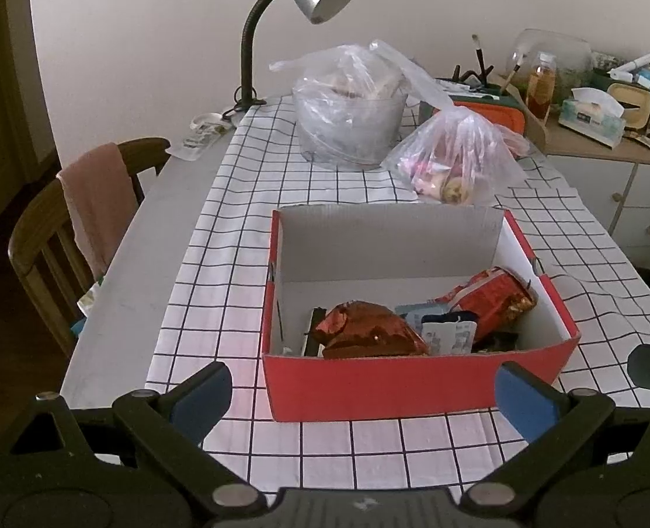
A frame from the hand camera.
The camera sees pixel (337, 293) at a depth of 0.537 m.
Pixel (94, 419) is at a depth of 0.083 m.
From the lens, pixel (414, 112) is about 0.789 m away.
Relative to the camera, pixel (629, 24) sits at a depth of 0.921 m.
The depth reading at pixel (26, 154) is 2.226 m.
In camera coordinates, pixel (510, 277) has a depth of 0.455 m.
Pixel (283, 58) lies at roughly 1.013 m from the camera.
